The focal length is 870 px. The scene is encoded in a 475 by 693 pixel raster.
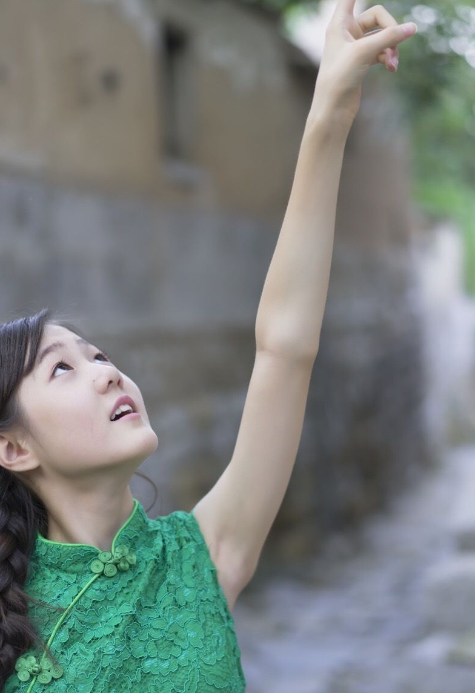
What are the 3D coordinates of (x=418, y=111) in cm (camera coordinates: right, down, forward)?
(113, -147, 546)

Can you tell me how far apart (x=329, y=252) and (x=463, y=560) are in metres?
2.70

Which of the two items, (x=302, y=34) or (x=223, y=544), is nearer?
(x=223, y=544)

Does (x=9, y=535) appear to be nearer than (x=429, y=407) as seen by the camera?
Yes

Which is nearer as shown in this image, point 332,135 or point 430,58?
point 332,135

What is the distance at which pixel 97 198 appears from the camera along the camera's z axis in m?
4.50

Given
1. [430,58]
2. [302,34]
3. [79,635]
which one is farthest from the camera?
[302,34]

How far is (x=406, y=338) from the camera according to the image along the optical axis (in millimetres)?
9869

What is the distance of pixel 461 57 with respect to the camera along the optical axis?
4.15 meters

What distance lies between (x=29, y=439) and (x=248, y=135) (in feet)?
16.9

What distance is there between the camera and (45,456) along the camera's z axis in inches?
50.5

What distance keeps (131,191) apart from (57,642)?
386 cm

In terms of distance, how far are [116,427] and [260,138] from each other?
17.5 ft

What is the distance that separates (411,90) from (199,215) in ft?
4.84

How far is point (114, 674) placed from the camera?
45.5 inches

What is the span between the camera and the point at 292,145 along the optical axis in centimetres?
685

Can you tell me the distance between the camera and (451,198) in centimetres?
1466

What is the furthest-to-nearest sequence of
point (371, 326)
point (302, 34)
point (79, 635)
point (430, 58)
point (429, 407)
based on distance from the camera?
1. point (302, 34)
2. point (429, 407)
3. point (371, 326)
4. point (430, 58)
5. point (79, 635)

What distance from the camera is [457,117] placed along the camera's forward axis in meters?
8.99

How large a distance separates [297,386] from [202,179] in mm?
4354

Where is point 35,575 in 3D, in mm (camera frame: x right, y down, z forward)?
(-293, 333, 1252)

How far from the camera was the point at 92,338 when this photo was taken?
4.36 meters

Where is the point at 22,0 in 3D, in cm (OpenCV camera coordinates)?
(-97, -157, 399)
